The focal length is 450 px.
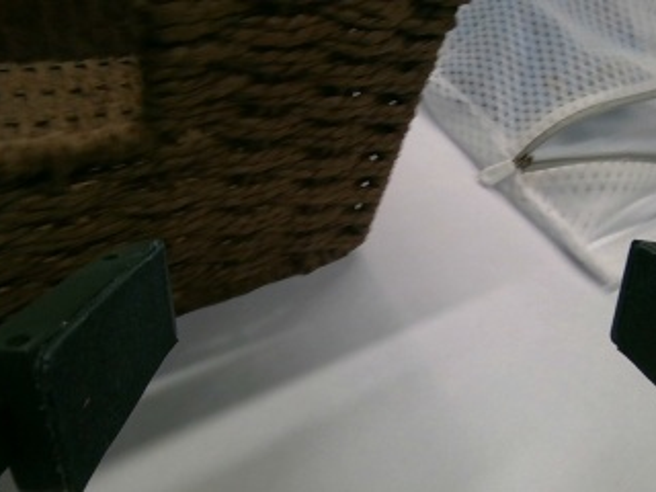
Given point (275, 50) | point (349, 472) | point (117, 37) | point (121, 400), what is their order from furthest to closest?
point (117, 37)
point (349, 472)
point (275, 50)
point (121, 400)

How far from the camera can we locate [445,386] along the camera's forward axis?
16.1 cm

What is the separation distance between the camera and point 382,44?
0.402 ft

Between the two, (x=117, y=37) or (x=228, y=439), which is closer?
(x=228, y=439)

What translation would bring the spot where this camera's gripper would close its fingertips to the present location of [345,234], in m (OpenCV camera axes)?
(-0.007, -0.007, 0.071)

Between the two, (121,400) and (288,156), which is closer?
(121,400)

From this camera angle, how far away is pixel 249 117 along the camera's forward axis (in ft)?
0.39

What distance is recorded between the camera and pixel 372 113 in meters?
0.14

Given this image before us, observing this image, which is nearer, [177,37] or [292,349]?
[177,37]

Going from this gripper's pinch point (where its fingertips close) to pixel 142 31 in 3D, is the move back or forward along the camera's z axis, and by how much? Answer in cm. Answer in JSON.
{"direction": "back", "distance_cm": 2.3}

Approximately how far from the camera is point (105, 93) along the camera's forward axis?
0.24 m

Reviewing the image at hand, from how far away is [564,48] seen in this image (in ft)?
0.90

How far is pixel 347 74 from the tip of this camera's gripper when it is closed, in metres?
0.05

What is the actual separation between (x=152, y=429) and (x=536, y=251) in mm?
188

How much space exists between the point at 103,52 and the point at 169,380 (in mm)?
198

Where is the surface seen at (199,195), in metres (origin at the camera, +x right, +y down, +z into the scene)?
(-0.037, -0.014, 0.129)

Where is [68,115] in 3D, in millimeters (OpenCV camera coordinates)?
(-126, -64, 221)

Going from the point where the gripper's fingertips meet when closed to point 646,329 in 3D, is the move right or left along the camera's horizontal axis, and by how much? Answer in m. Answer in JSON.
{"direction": "right", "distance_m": 0.046}

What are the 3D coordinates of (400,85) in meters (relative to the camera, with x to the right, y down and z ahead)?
(0.023, -0.050, 0.138)

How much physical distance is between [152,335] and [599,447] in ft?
0.51

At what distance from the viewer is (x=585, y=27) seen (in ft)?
0.94

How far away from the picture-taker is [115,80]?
0.815ft

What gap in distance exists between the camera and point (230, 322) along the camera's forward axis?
6.50 inches

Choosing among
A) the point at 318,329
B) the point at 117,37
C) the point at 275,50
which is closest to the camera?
the point at 275,50

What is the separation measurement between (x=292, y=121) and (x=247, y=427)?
95mm

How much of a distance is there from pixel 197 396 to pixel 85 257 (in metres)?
0.06

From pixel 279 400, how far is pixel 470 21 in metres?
0.28
